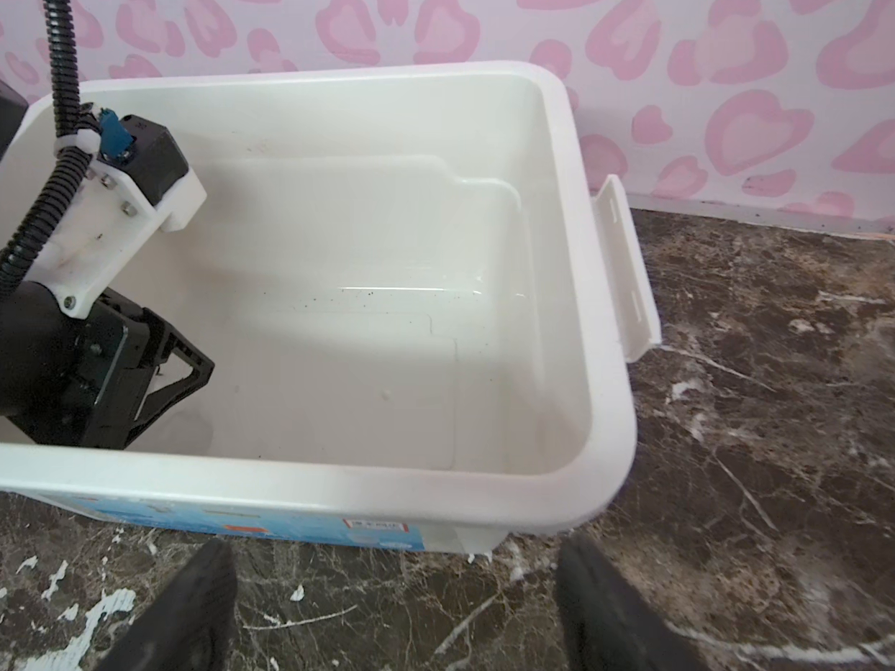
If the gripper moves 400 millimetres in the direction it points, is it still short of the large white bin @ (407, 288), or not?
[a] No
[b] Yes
a
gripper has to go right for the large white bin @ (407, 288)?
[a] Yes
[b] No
a
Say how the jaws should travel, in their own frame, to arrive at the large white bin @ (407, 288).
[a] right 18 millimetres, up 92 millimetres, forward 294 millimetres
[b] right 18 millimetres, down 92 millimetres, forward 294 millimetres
b
